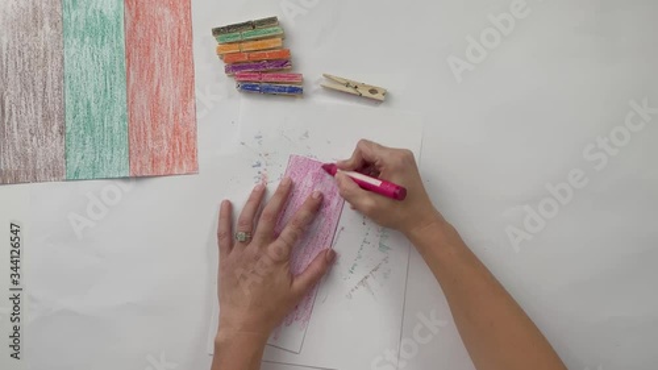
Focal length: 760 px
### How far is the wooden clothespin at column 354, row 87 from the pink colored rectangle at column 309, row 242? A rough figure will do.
18 cm.

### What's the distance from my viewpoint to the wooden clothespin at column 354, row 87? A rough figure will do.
84 cm.

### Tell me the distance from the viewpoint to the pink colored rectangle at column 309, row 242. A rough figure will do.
85 cm.

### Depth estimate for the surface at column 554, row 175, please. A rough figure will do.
84 cm.

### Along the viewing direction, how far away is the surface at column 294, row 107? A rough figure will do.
86 cm.

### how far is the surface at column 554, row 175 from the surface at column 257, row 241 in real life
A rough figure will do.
33 cm.

